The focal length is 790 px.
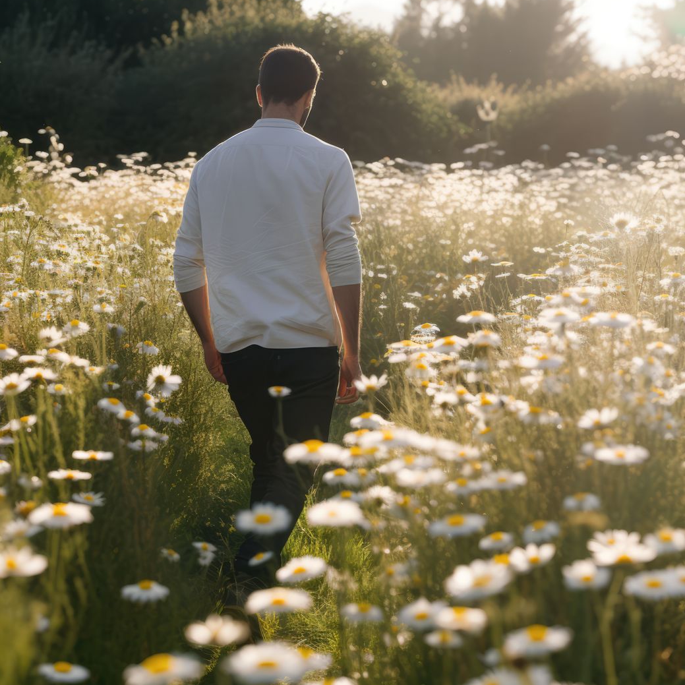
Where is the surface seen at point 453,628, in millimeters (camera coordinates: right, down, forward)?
(190, 488, 1349)

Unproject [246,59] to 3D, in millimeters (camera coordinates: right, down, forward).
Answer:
(-2344, -6952, 19498)

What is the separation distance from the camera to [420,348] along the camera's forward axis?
9.93 feet

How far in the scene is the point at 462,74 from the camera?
48037 millimetres

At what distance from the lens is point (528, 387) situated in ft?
8.75

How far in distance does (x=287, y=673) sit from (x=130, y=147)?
2066cm

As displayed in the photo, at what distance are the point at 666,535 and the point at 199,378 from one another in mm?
3043

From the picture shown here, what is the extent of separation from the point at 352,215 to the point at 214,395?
186 cm

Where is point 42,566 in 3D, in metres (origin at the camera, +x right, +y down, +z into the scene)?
(-0.59, 0.44, 1.57)

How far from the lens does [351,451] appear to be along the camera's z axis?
6.32ft

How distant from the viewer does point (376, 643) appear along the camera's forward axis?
2438 millimetres

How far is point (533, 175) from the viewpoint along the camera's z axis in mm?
11959

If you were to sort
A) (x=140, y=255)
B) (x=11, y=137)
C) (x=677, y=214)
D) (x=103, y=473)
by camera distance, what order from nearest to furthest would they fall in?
(x=103, y=473) → (x=140, y=255) → (x=677, y=214) → (x=11, y=137)

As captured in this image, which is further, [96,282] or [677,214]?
[677,214]

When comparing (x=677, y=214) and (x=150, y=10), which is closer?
(x=677, y=214)

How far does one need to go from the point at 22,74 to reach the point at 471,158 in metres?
11.4

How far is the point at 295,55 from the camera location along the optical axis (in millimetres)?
2913

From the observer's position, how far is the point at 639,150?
2105 centimetres

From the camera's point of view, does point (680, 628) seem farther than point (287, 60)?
No

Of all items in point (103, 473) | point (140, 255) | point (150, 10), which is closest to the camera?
point (103, 473)

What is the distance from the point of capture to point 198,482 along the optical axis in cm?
395

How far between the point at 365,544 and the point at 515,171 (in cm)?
1099

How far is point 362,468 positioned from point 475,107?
22685 mm
